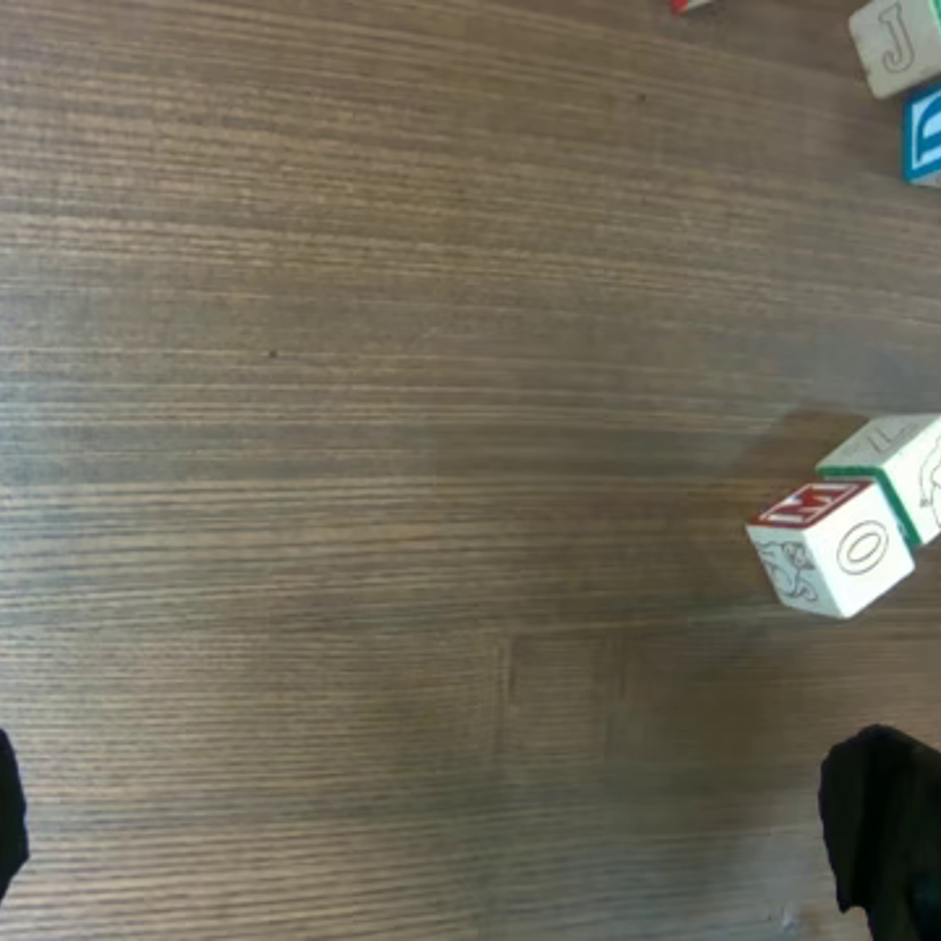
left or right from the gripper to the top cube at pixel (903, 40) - right
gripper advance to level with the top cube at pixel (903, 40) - 0.232 meters
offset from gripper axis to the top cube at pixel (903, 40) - right: 0.149 meters, up: 0.078 meters
